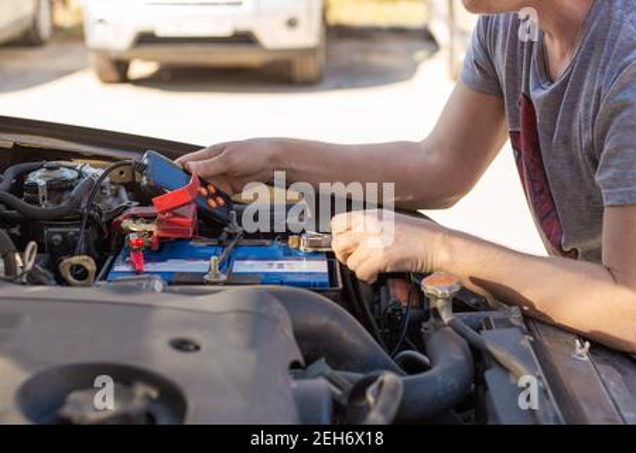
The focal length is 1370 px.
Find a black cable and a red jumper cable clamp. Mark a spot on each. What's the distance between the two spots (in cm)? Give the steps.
Black cable: at (95, 194), depth ≈ 164.0 cm
Red jumper cable clamp: at (160, 222), depth ≈ 161.6 cm
Offset across the image ≈ 8.7 cm
Depth offset = 164.0 - 161.6 = 2.4 cm
Straight-line distance = sqrt(offset across the image^2 + depth offset^2) = sqrt(8.7^2 + 2.4^2) = 9.0 cm
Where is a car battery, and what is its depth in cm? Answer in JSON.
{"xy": [233, 265], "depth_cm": 155.8}
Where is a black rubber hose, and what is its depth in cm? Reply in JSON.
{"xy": [371, 358], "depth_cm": 137.3}
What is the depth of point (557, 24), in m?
1.67
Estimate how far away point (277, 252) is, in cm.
160.6
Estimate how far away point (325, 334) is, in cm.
136.5
